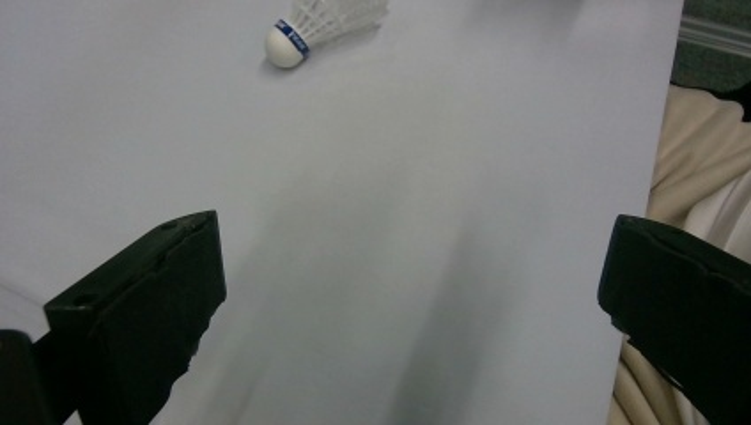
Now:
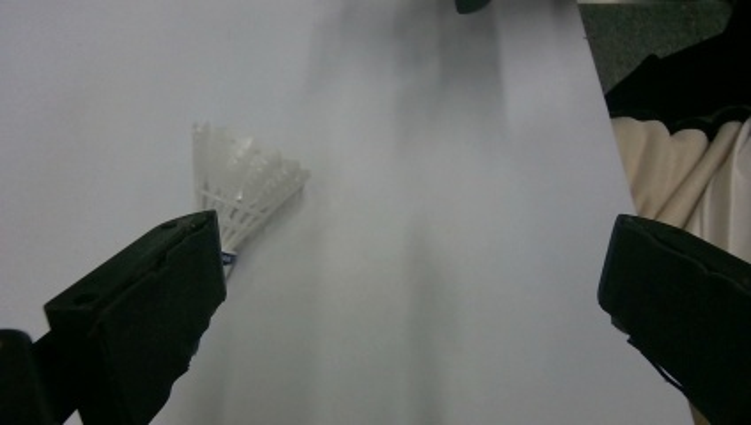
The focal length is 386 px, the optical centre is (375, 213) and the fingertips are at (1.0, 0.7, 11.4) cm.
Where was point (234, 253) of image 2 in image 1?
[308, 47]
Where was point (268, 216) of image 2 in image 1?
[346, 32]
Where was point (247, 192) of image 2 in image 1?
[344, 5]
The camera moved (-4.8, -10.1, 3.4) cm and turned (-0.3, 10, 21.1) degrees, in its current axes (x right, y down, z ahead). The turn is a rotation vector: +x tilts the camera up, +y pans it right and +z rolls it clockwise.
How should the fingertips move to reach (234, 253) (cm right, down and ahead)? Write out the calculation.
In image 1: (308, 47)
Lens distortion: small
Without the rotation = (308, 47) rotated by (0.3, -10, -21.1) degrees = (176, 85)
Disparity in y = 85 - 253 = -168 px
Pixels from centre = 85 - 213 = -128 px
Depth = (focal length × move down - pixels from centre × move ahead) / disparity = (386 × (-10.1) - (-128) × 3.4) / (-168) = (-3898.6 - (-435.2)) / (-168) = -3463.4 / (-168) = 20.6 cm
Right of the camera = (x - centre x) × depth / focal length = (234 - 375) × 20.6 / 386 = -7.5 cm
Down from the camera = (y - centre y) × depth / focal length = (253 - 213) × 20.6 / 386 = 2.1 cm
Offset = (right, down, depth) - fingertips = (-7.5, 2.1, 20.6) - (1.0, 0.7, 11.4) = (-8.5, 1.4, 9.2) cm
If I closed now, would that point be between the fingertips? no
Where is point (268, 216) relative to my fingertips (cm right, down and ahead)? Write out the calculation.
In image 1: (346, 32)
Lens distortion: small
Without the rotation = (346, 32) rotated by (0.3, -10, -21.1) degrees = (210, 58)
Disparity in y = 58 - 216 = -158 px
Pixels from centre = 58 - 213 = -155 px
Depth = (focal length × move down - pixels from centre × move ahead) / disparity = (386 × (-10.1) - (-155) × 3.4) / (-158) = (-3898.6 - (-527)) / (-158) = -3371.6 / (-158) = 21.3 cm
Right of the camera = (x - centre x) × depth / focal length = (268 - 375) × 21.3 / 386 = -5.9 cm
Down from the camera = (y - centre y) × depth / focal length = (216 - 213) × 21.3 / 386 = 0.2 cm
Offset = (right, down, depth) - fingertips = (-5.9, 0.2, 21.3) - (1.0, 0.7, 11.4) = (-6.9, -0.5, 9.9) cm
If I closed now, would that point be between the fingertips? no
